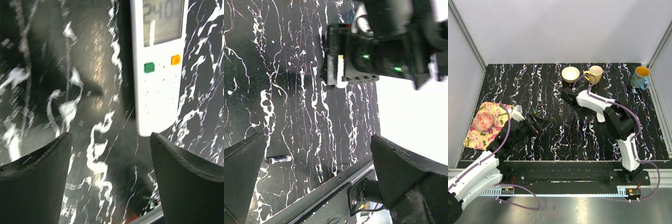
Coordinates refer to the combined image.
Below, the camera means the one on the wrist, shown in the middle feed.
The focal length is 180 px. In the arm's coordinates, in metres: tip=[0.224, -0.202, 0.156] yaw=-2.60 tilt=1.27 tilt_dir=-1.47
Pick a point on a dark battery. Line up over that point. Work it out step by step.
Dark battery: pixel (278, 159)
Where the gripper would land: (224, 139)
Offset right in the picture ~ 0.089 m
Offset up in the picture ~ -0.029 m
Picture right, in the arm's axes = (cos(yaw), sin(yaw)) = (cos(-2.60), sin(-2.60)) = (-0.857, -0.516)
Picture up, in the arm's axes = (-sin(yaw), cos(yaw)) = (0.516, -0.857)
Move = offset right * picture right + offset up * picture up = 0.089 * (-0.857, -0.516) + (-0.029) * (0.516, -0.857) = (-0.091, -0.021) m
Target = tip + move = (0.224, -0.202) + (-0.091, -0.021) = (0.133, -0.223) m
Distance to move = sqrt((-0.091)**2 + (-0.021)**2) = 0.093 m
Lined up to begin with (within 0.02 m)? 0.093 >= 0.02, so no
